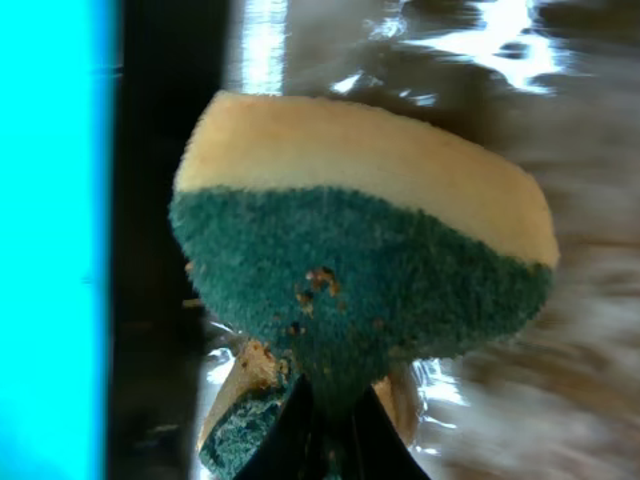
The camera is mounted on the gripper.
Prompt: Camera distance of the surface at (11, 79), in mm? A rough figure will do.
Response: 112

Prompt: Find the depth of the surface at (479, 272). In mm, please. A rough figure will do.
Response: 67

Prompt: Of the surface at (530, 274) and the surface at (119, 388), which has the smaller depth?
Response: surface at (530, 274)

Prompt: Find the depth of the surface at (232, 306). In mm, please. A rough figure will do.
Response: 77

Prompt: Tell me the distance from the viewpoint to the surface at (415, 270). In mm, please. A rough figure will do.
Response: 67

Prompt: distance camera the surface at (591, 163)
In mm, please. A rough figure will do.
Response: 91

